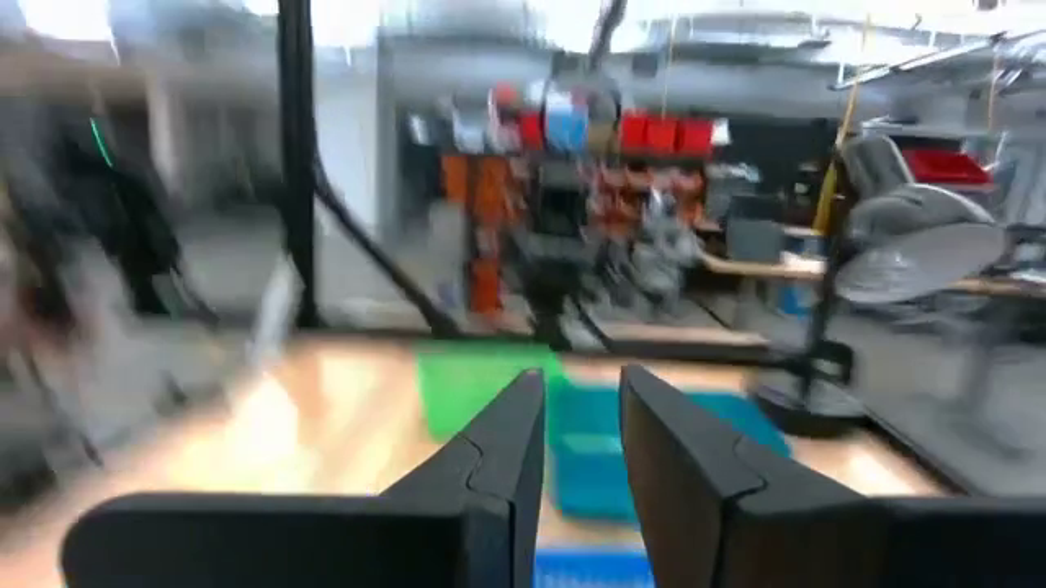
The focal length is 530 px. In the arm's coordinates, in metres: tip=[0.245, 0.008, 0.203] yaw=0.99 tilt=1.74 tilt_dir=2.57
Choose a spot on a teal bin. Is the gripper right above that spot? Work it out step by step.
Teal bin: pixel (590, 476)
Going straight down, the gripper lands: below the picture
Error right in the picture ≈ 0.048 m
Error up in the picture ≈ 0.251 m
Picture right, in the arm's axes = (cos(yaw), sin(yaw)) = (cos(0.99), sin(0.99)) = (0.549, 0.836)
Picture up, in the arm's axes = (-sin(yaw), cos(yaw)) = (-0.836, 0.549)
Move = error right × picture right + error up × picture up = 0.048 × (0.549, 0.836) + 0.251 × (-0.836, 0.549) = (-0.183, 0.178) m
New position = tip + move = (0.245, 0.008) + (-0.183, 0.178) = (0.062, 0.186) m
Distance to move = √((-0.183)² + 0.178²) = 0.255 m
Lined up (within 0.02 m)? 0.255 ≥ 0.02, so no
